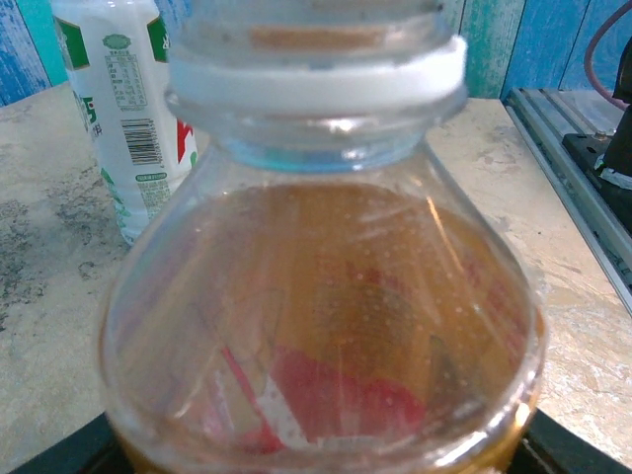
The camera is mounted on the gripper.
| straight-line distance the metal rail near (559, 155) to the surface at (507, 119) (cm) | 10.6 |
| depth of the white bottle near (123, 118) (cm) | 21.8 |
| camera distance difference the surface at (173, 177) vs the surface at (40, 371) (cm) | 4.6 |
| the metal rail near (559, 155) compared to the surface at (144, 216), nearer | surface at (144, 216) |
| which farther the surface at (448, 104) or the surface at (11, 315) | surface at (448, 104) |
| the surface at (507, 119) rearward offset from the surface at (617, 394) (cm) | 30.2 |
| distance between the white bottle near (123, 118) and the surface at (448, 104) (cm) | 44.4 |
